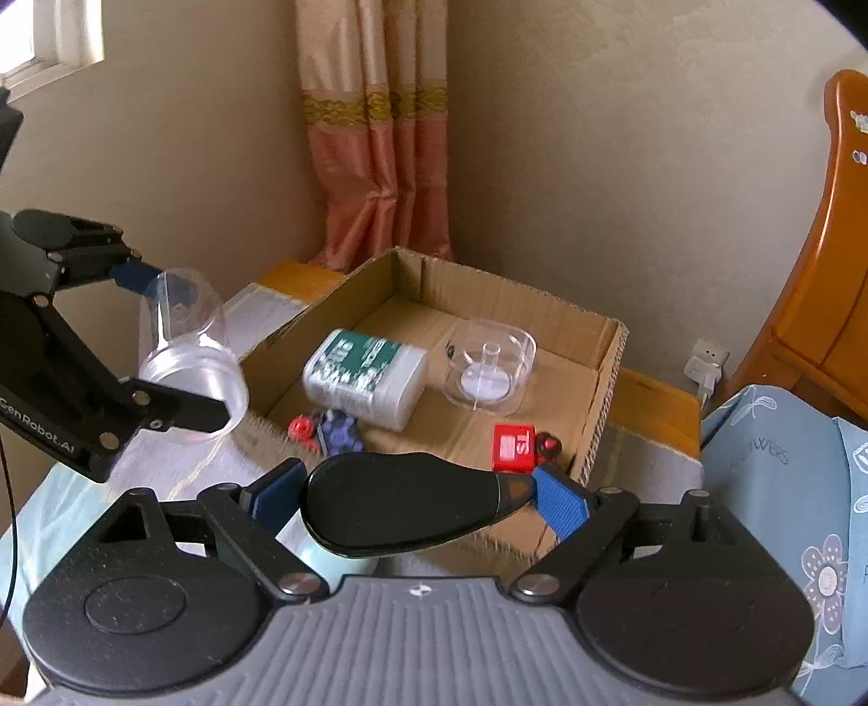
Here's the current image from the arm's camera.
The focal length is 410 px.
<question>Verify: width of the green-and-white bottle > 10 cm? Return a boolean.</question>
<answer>false</answer>
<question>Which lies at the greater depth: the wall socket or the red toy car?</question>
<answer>the wall socket</answer>
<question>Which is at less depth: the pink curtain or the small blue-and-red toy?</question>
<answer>the small blue-and-red toy</answer>
